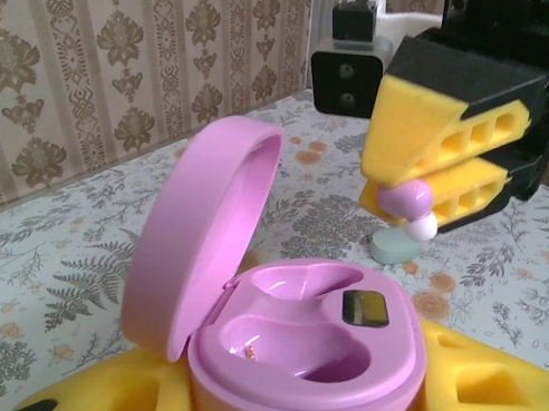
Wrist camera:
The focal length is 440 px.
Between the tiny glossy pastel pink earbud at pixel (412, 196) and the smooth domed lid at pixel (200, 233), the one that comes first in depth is the smooth domed lid.
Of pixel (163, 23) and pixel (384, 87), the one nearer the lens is pixel (384, 87).
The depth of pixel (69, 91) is 0.57 meters.
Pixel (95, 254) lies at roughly 0.49 meters from the camera.
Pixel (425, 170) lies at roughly 0.15 meters from the camera.
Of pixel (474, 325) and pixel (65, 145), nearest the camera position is pixel (474, 325).
